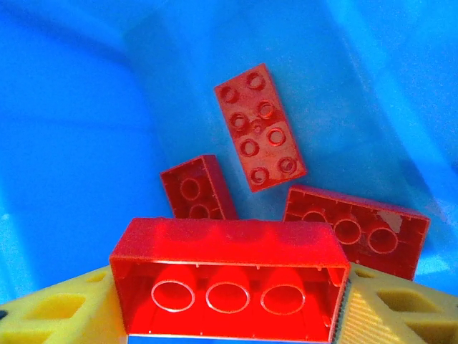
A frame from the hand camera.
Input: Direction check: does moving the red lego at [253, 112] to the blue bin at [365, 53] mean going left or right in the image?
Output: right
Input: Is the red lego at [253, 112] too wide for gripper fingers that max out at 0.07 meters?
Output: no
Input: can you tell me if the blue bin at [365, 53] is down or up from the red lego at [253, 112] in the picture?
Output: up
